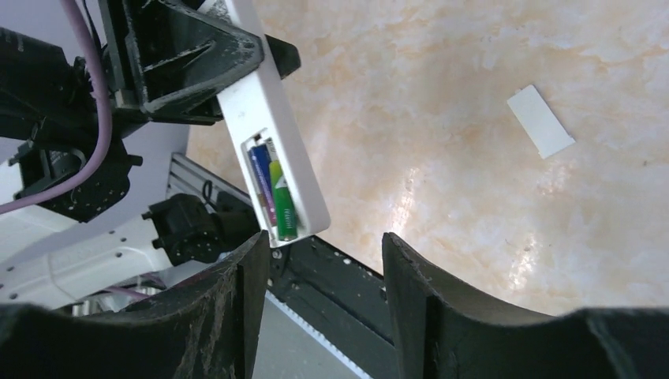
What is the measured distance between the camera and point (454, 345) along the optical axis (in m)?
0.064

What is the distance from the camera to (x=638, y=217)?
0.249 metres

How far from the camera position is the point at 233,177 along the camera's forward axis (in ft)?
1.940

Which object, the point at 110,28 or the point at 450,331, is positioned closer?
the point at 450,331

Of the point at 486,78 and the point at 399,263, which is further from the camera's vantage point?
the point at 486,78

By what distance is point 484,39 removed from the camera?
316mm

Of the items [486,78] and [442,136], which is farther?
[442,136]

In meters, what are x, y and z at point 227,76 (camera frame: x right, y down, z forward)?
(-0.058, -0.062, 0.184)

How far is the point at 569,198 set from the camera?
277 millimetres

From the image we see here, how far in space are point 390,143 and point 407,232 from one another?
0.101m

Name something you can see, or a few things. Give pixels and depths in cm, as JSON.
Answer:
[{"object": "batteries", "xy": [274, 195], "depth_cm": 18.0}, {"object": "remote control", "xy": [278, 133], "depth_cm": 18.1}]

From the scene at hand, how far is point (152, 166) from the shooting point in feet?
2.336

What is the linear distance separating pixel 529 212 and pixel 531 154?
0.051m

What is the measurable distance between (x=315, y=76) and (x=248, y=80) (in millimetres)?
288

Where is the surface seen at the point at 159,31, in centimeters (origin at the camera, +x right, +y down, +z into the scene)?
(-10.7, -9.8, 20.7)

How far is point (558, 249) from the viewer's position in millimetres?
282

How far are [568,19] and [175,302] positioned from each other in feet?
1.126

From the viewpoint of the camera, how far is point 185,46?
19.9cm
